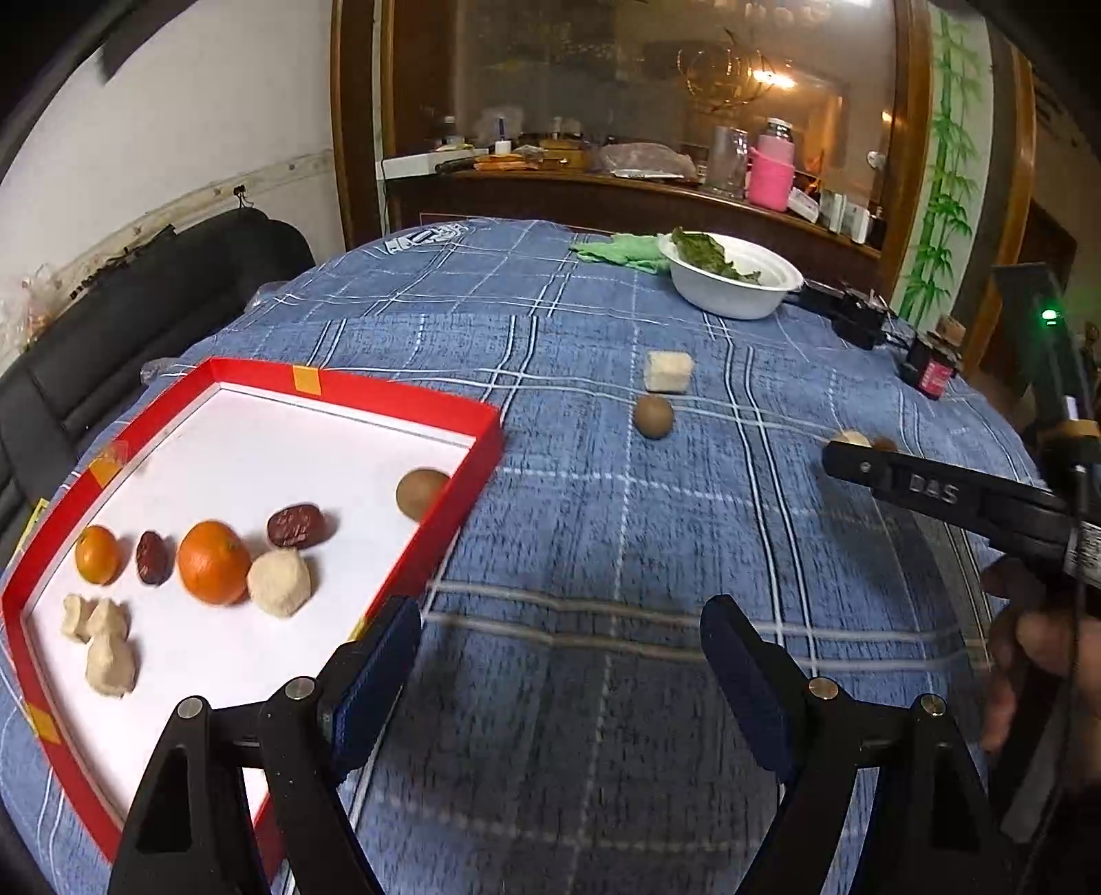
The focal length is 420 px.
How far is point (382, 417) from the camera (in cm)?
22.3
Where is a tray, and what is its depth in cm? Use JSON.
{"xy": [242, 439], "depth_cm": 21.3}
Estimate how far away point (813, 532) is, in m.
0.18
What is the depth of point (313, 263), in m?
1.05
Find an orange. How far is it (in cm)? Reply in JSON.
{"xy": [212, 557], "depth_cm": 12.1}
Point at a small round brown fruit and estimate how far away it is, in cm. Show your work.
Location: (418, 489)
Endpoints: (402, 513), (432, 469)
Span in pixels = sqrt((432 - 402)^2 + (513 - 469)^2) = 53 px
Actual span: about 2.2 cm
Distance from the camera = focal length * actual span / span in pixels = 420 * 2.2 / 53 = 17.4 cm
